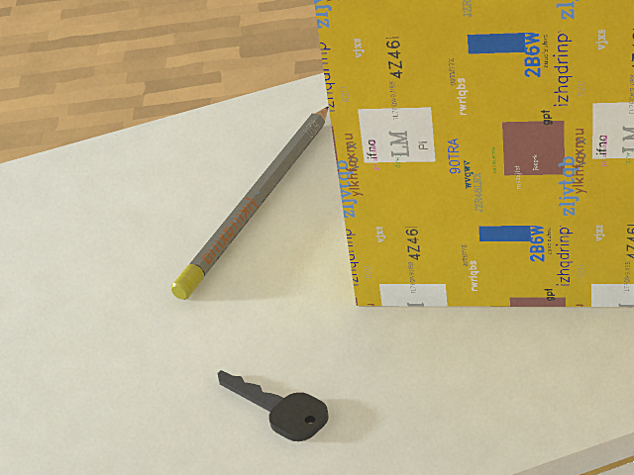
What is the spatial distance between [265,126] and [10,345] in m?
0.18

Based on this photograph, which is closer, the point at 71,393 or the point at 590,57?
the point at 590,57

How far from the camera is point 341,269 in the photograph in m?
0.55

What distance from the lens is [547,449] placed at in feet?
1.51

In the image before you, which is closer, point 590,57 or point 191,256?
point 590,57

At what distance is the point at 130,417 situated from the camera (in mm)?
498

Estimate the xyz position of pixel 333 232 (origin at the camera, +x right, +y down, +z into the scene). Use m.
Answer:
(0.007, -0.002, 0.573)

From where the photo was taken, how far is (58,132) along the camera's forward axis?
4.944ft

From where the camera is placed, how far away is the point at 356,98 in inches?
18.44

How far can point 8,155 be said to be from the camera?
148.0 cm

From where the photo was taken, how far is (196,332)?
0.53 meters

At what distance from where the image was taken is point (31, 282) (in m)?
0.57

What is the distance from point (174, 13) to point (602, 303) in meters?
1.27

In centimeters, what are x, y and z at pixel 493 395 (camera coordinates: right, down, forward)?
(6.5, 5.8, 48.3)

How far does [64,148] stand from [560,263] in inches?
10.68

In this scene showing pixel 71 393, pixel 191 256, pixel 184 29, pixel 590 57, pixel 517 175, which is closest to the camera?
pixel 590 57

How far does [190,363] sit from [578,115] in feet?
0.59
